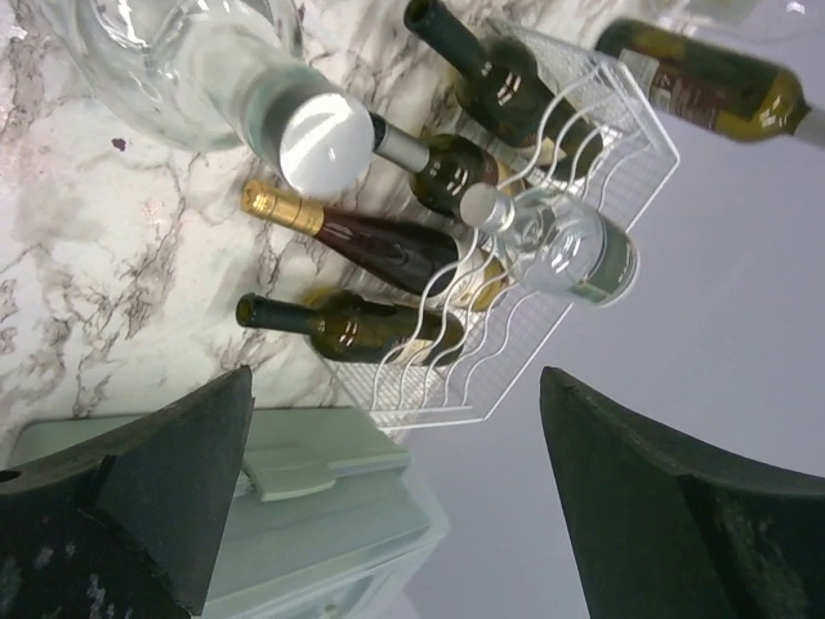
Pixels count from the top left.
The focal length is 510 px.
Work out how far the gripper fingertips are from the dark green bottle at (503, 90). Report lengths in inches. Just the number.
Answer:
14
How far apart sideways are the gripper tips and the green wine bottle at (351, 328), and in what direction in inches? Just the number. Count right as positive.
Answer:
-2
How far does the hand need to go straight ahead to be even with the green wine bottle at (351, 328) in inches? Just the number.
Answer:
9
